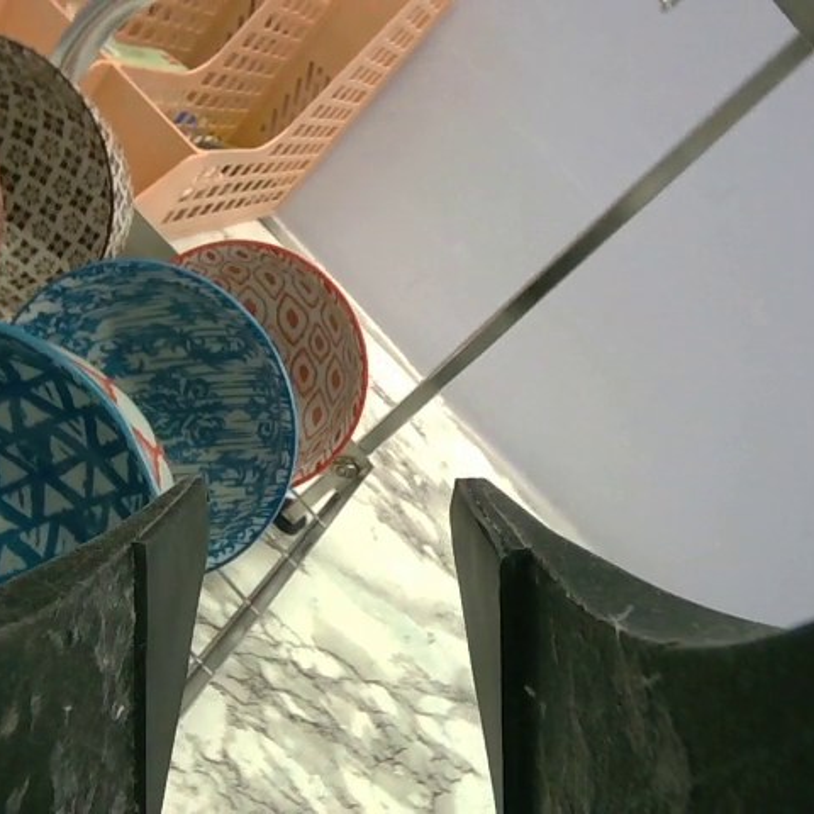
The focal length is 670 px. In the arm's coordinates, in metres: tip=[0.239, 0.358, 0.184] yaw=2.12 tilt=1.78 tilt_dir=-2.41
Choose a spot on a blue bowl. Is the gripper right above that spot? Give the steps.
Blue bowl: at (165, 331)
Where the gripper would land: (7, 786)
Error right in the image ~ -0.037 m (as if seen from straight overhead; perspective puts the point's pixel right of the landing spot)
Error up in the image ~ 0.107 m
Image right, in the arm's axes = (cos(yaw), sin(yaw)) = (cos(2.12), sin(2.12)) = (-0.522, 0.853)
Image up, in the arm's axes = (-sin(yaw), cos(yaw)) = (-0.853, -0.522)
Move = error right * image right + error up * image up = -0.037 * (-0.522, 0.853) + 0.107 * (-0.853, -0.522) = (-0.072, -0.087) m
Goal = tip + move = (0.239, 0.358) + (-0.072, -0.087) = (0.167, 0.271) m
Distance to move = sqrt((-0.072)**2 + (-0.087)**2) = 0.113 m
Lined up (within 0.02 m)? 0.113 >= 0.02, so no
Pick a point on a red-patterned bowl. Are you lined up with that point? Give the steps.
Red-patterned bowl: at (312, 326)
Where the gripper would land: (7, 786)
Error right in the image ~ 0.019 m
Error up in the image ~ 0.161 m
Image right, in the arm's axes = (cos(yaw), sin(yaw)) = (cos(2.12), sin(2.12)) = (-0.522, 0.853)
Image up, in the arm's axes = (-sin(yaw), cos(yaw)) = (-0.853, -0.522)
Move = error right * image right + error up * image up = 0.019 * (-0.522, 0.853) + 0.161 * (-0.853, -0.522) = (-0.147, -0.068) m
Goal = tip + move = (0.239, 0.358) + (-0.147, -0.068) = (0.092, 0.290) m
Distance to move = sqrt((-0.147)**2 + (-0.068)**2) = 0.162 m
Lined up (within 0.02 m)? 0.162 >= 0.02, so no
